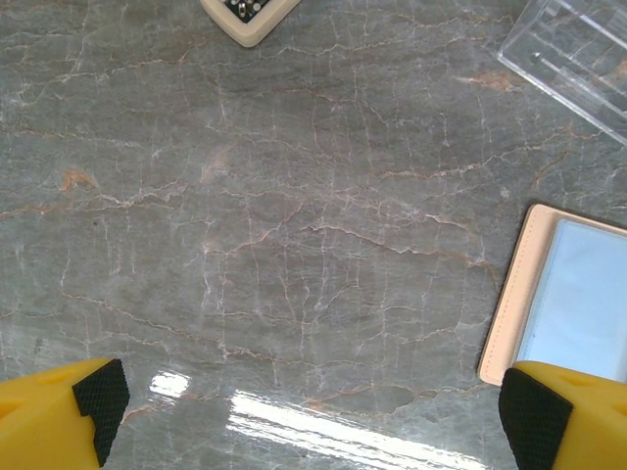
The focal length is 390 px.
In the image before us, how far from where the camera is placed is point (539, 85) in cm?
21.6

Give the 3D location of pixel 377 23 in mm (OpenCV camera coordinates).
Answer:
(38, -118, 212)

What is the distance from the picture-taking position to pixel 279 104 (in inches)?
8.33

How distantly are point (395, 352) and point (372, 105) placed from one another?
0.139 m

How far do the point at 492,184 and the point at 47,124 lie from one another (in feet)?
0.813

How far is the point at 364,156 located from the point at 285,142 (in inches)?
1.75

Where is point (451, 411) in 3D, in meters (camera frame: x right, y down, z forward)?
(0.082, 0.101, 0.219)

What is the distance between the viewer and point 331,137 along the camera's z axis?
213 millimetres

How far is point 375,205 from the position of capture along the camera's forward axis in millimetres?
215

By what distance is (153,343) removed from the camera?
21.2 cm

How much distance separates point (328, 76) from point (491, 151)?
0.100m

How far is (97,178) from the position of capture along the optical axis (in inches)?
8.23

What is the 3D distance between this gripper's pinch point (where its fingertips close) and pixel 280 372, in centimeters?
13.0

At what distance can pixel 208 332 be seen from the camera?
0.700 feet

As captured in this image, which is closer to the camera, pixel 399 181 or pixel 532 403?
pixel 532 403

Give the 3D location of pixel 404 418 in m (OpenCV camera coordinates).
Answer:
(0.054, 0.104, 0.218)

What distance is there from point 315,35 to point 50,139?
0.511ft

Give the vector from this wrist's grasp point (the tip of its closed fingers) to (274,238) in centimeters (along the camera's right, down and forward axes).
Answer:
(-2.0, -3.3, 12.0)

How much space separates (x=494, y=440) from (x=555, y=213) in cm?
13.4

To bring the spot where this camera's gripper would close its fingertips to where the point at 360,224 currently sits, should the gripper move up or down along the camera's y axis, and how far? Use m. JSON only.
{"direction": "up", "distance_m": 0.041}

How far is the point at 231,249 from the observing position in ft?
0.698

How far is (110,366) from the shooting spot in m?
0.088

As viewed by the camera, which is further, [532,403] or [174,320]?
[174,320]

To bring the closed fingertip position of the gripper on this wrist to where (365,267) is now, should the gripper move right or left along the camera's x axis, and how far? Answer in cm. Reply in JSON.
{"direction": "right", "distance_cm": 3.1}

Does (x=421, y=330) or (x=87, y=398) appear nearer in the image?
(x=87, y=398)
